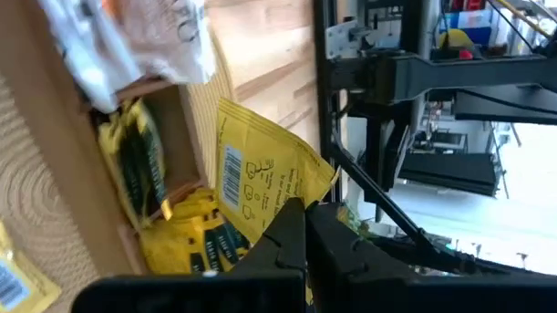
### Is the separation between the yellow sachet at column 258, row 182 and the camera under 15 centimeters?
Yes.

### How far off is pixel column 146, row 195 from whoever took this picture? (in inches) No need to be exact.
7 inches.

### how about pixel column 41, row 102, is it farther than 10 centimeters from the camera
Yes.

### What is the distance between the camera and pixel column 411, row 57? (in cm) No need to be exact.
44 centimeters.

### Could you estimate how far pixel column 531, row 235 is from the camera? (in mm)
3435 millimeters.

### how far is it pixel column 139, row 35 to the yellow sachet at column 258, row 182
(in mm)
126 millimeters.

